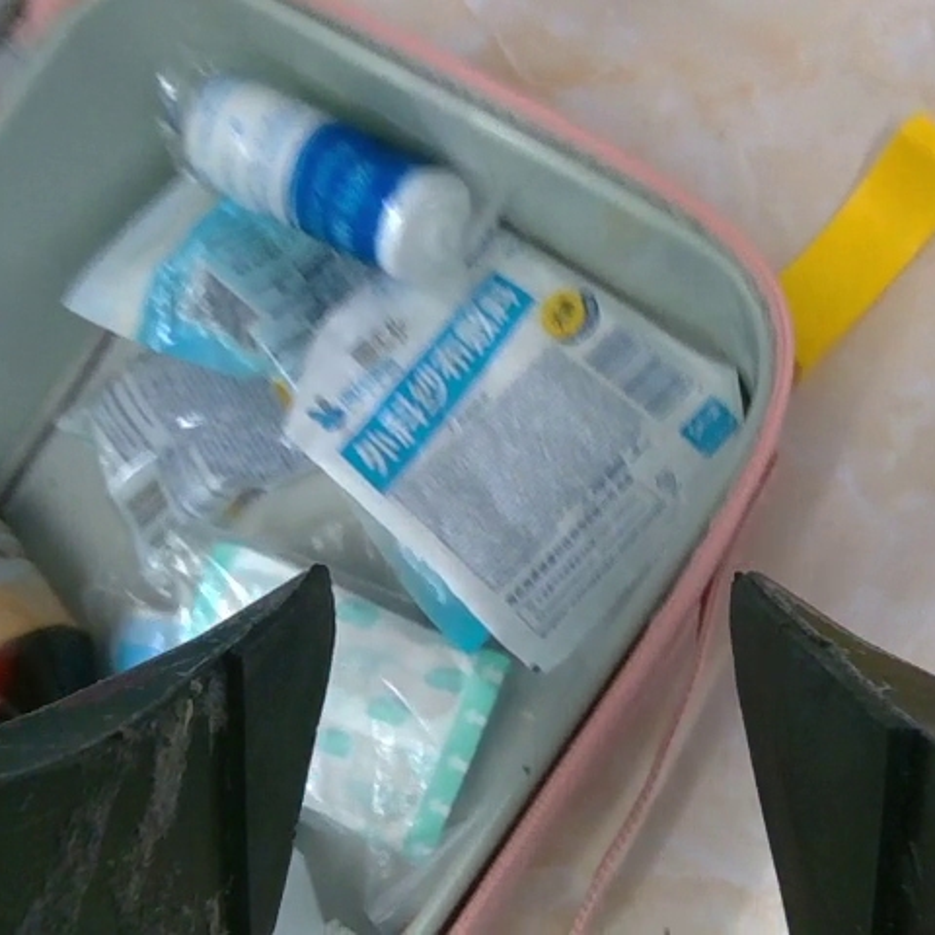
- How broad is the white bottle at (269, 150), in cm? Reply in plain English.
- The breadth of the white bottle at (269, 150) is about 2.9cm.
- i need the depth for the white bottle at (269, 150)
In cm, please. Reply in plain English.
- The white bottle at (269, 150) appears at a camera distance of 22.4cm.
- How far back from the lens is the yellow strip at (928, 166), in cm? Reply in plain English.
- From the lens, the yellow strip at (928, 166) is about 22.9cm away.
